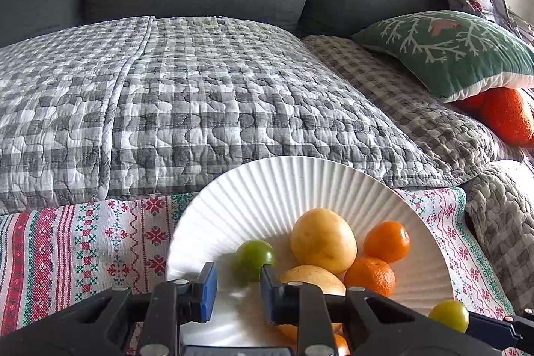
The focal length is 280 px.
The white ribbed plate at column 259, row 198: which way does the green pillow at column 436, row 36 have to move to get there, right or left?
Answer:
left
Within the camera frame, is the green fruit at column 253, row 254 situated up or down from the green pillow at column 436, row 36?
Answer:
down
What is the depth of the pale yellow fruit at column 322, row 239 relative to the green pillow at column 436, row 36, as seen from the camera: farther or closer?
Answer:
closer
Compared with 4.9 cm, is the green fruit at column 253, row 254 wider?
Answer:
no
